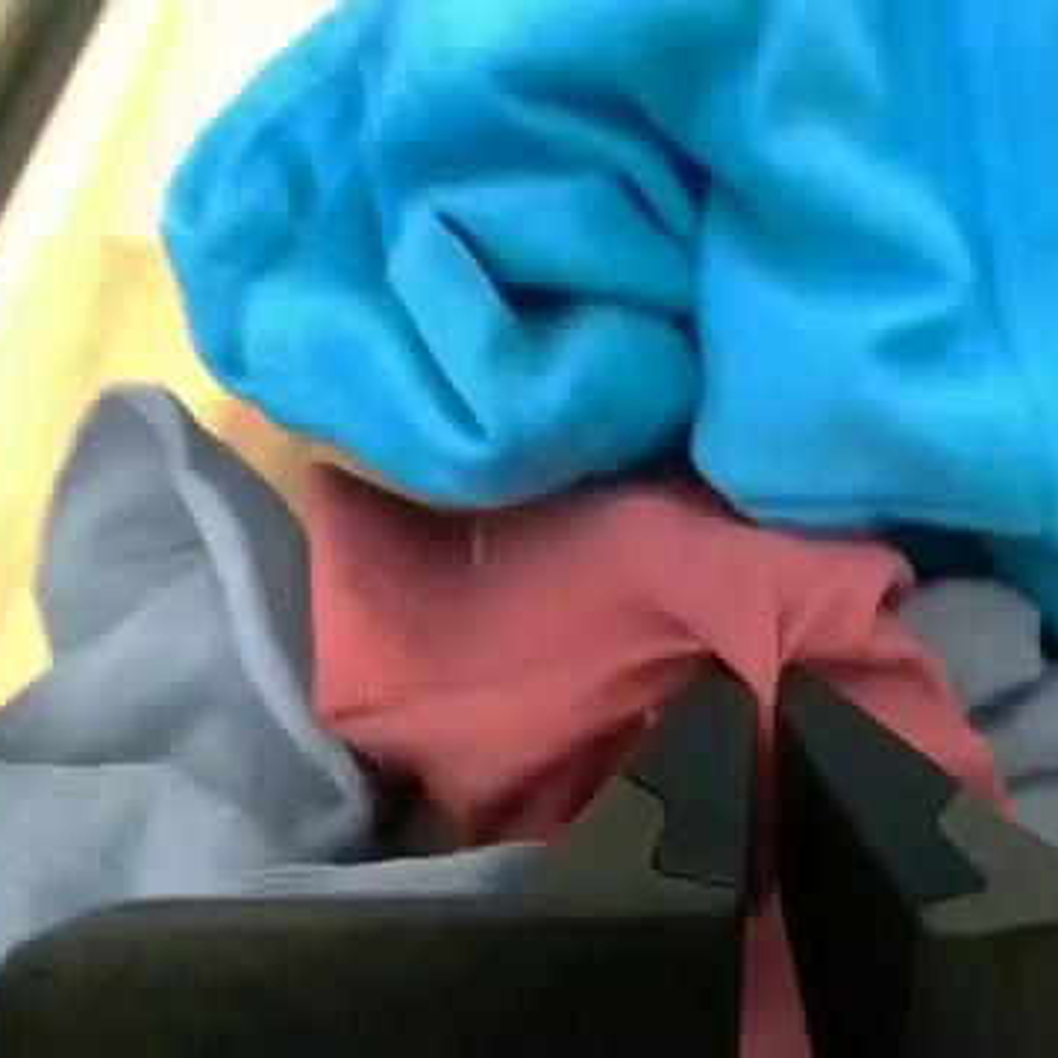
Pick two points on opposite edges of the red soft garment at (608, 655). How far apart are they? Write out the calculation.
Actual size ≈ 8.7 cm
Endpoints: (318, 655), (924, 655)
Size in pixels = 924 - 318 = 606 px
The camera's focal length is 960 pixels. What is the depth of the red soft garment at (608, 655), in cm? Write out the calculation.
Depth = focal length * actual size / size in pixels = 960 * 8.7 / 606 = 13.8 cm
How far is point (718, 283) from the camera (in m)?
0.135
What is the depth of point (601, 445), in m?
0.141
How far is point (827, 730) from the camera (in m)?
0.085
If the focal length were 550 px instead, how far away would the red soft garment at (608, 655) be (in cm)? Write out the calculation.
Depth = focal length * actual size / size in pixels = 550 * 8.7 / 606 = 7.9 cm
